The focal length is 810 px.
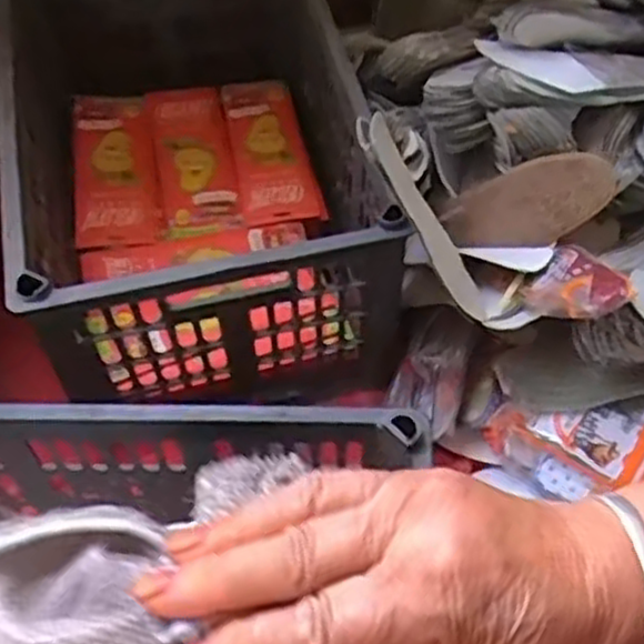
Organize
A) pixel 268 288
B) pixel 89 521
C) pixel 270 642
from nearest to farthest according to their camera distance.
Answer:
1. pixel 270 642
2. pixel 89 521
3. pixel 268 288

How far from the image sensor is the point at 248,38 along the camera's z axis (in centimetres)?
107.0

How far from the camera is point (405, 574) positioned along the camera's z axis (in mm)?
230

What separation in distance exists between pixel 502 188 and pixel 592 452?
0.27m

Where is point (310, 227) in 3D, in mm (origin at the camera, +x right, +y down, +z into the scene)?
(-13, -116, 992)

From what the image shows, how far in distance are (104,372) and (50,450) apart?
16.7 cm

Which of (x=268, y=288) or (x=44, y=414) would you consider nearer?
(x=44, y=414)

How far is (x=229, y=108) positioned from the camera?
1.11 m

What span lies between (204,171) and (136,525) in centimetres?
80.5

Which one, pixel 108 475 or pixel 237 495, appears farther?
pixel 108 475

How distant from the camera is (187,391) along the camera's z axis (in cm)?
86.8

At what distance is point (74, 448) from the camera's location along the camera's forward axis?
64.8 cm

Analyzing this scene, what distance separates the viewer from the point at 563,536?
0.827ft

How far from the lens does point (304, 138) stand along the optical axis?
3.527ft

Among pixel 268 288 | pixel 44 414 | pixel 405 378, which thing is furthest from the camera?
pixel 405 378

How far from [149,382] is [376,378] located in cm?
25.6

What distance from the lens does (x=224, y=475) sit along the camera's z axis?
11.91 inches

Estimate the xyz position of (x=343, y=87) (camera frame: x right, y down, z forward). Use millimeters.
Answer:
(23, -249, 855)

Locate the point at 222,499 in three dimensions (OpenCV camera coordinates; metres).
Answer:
(-0.033, 0.061, 0.288)

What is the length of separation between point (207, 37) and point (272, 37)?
0.08m

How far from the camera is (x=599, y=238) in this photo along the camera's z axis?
86.2cm

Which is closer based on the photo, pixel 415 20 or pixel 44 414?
pixel 44 414

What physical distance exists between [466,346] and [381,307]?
11.0 cm
